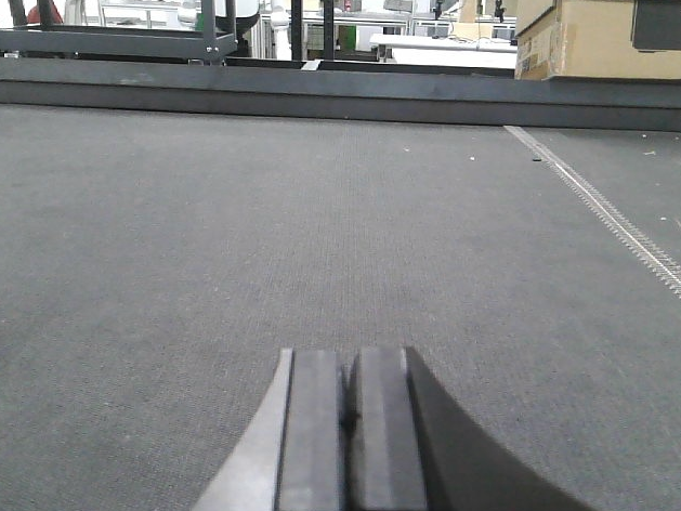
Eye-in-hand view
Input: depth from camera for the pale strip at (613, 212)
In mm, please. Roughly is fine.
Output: 574mm
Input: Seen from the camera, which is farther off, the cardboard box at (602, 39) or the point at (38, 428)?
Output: the cardboard box at (602, 39)
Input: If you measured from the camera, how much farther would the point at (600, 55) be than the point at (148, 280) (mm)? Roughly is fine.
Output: 411mm
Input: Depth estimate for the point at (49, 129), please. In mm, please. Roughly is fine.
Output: 809mm
